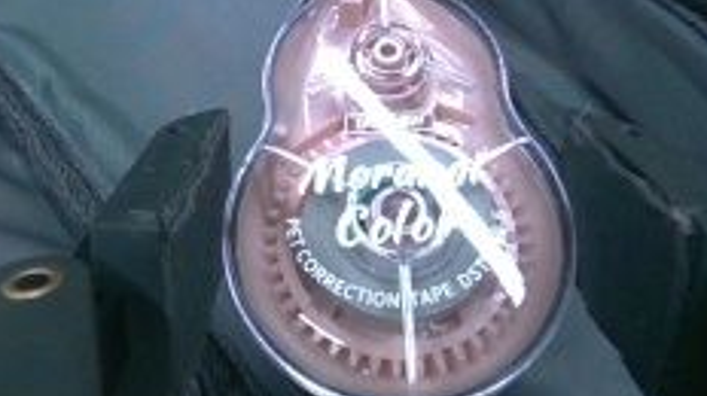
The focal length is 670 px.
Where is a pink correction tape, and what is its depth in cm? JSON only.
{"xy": [397, 245], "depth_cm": 8.0}
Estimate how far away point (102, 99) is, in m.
0.15
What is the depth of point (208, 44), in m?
0.17
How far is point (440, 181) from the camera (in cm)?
8.3
